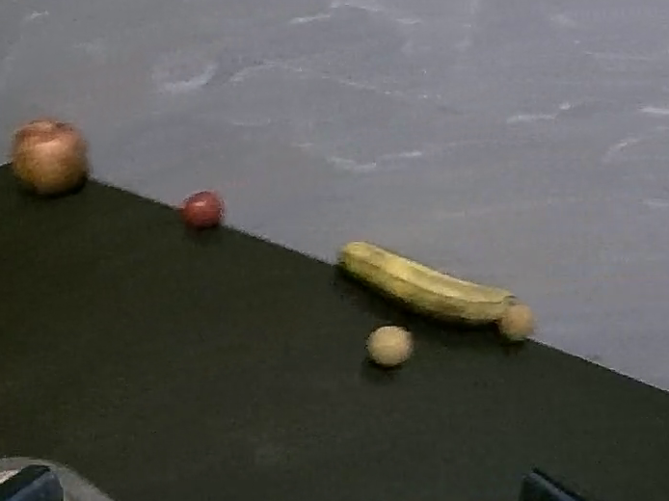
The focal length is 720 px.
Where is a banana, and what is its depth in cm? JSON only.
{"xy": [436, 295], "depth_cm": 49.2}
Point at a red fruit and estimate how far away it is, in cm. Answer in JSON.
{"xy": [200, 212], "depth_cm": 55.5}
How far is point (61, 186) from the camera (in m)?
0.562
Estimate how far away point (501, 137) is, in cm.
46.2
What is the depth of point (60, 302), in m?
0.457
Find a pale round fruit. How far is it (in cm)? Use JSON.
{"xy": [388, 343], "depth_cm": 44.5}
